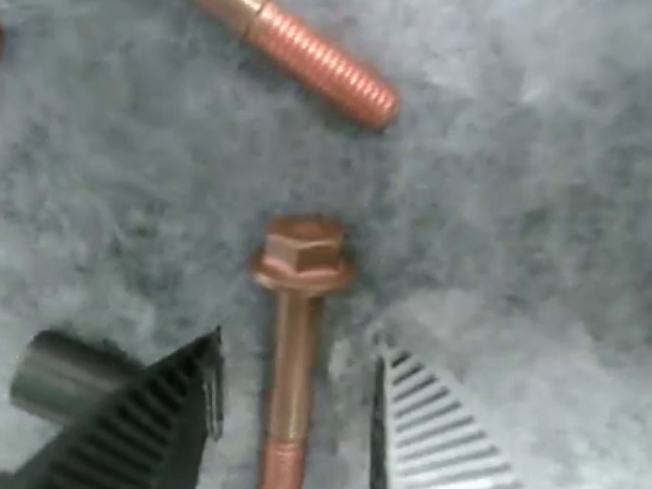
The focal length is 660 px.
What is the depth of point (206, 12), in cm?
12.3
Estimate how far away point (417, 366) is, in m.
0.118
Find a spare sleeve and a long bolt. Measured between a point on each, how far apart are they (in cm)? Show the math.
Spare sleeve: at (62, 371), depth ≈ 14.2 cm
Long bolt: at (231, 9), depth ≈ 11.6 cm
Difference in the image plane ≈ 7.8 cm
Depth difference = 14.2 − 11.6 = 2.6 cm
Total distance = √(difference in the image plane² + depth difference²) = √(7.8² + 2.6²) = 8.2 cm
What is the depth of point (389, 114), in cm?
11.8
